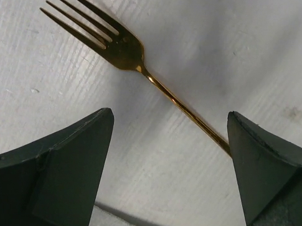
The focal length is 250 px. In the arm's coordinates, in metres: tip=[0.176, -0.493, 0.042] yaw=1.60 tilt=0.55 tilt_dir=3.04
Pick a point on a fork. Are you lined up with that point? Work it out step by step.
Fork: pixel (124, 50)
Going straight down, the gripper lands at: (168, 103)
Error right in the image: about -0.027 m
Error up in the image: about 0.037 m
Image right, in the arm's axes = (cos(yaw), sin(yaw)) = (cos(1.60), sin(1.60)) = (-0.029, 1.000)
Image up, in the arm's axes = (-sin(yaw), cos(yaw)) = (-1.000, -0.029)
Move = error right * image right + error up * image up = -0.027 * (-0.029, 1.000) + 0.037 * (-1.000, -0.029) = (-0.036, -0.028) m
Goal = tip + move = (0.176, -0.493) + (-0.036, -0.028) = (0.140, -0.521) m
Distance to move = sqrt((-0.036)^2 + (-0.028)^2) = 0.046 m
Lined up (within 0.02 m)? 0.046 >= 0.02, so no
